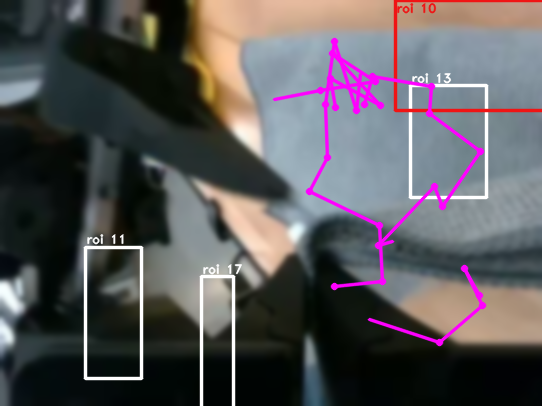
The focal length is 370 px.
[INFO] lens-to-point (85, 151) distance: 14.3 cm
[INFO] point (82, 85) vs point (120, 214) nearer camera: point (82, 85)
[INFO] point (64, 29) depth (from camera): 10.7 cm
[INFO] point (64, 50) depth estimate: 10.6 cm
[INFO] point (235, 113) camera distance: 35.6 cm
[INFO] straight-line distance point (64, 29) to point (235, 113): 25.3 cm
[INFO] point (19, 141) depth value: 13.2 cm
